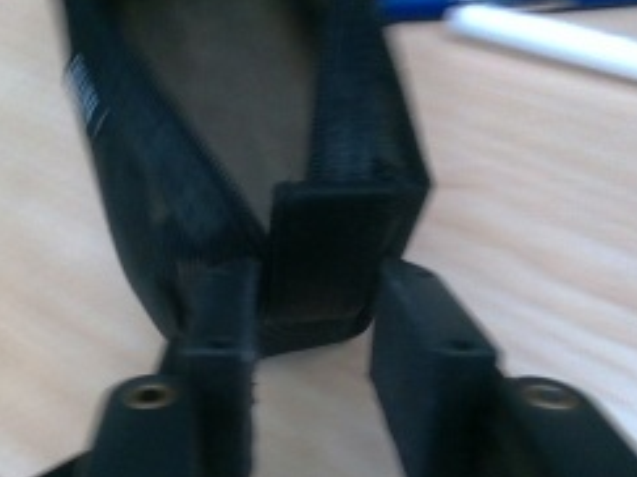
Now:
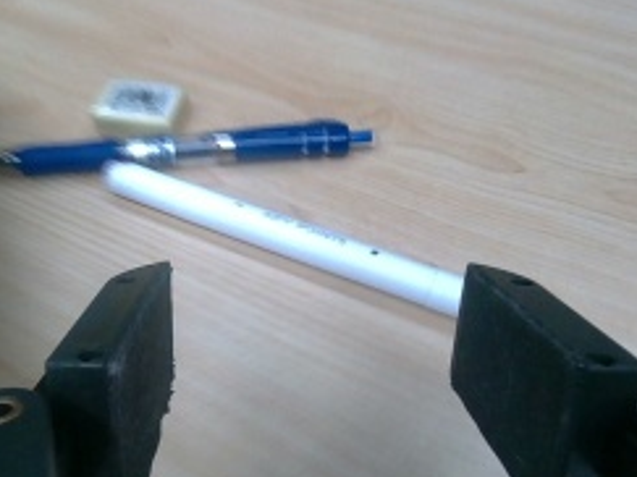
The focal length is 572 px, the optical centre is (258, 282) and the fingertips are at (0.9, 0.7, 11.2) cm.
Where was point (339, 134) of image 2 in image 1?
out of view
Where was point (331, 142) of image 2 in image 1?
out of view
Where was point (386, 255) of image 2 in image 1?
out of view
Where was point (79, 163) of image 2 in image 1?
[420, 10]
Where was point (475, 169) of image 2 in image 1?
out of view
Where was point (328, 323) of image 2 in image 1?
out of view
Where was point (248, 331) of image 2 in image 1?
[628, 143]
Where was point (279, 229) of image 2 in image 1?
out of view
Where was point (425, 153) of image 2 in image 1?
out of view
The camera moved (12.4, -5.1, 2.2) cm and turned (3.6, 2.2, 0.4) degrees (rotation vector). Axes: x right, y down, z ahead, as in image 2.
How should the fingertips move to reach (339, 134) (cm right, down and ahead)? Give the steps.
In image 1: out of view, so can't triangulate
Estimated depth: about 21.2 cm
Right of the camera = (x - centre x) * depth / focal length = (339 - 258) * 21.2 / 572 = 3.0 cm
Down from the camera = (y - centre y) * depth / focal length = (134 - 282) * 21.2 / 572 = -5.5 cm
Offset = (right, down, depth) - fingertips = (3.0, -5.5, 21.2) - (0.9, 0.7, 11.2) = (2.1, -6.2, 10.0) cm
Between the fingers? no
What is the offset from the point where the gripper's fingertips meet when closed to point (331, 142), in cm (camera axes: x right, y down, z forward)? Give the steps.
In image 1: out of view, so can't triangulate
Estimated depth: about 21.3 cm
Right of the camera = (x - centre x) * depth / focal length = (331 - 258) * 21.3 / 572 = 2.7 cm
Down from the camera = (y - centre y) * depth / focal length = (142 - 282) * 21.3 / 572 = -5.2 cm
Offset = (right, down, depth) - fingertips = (2.7, -5.2, 21.3) - (0.9, 0.7, 11.2) = (1.8, -5.9, 10.1) cm
Between the fingers? no
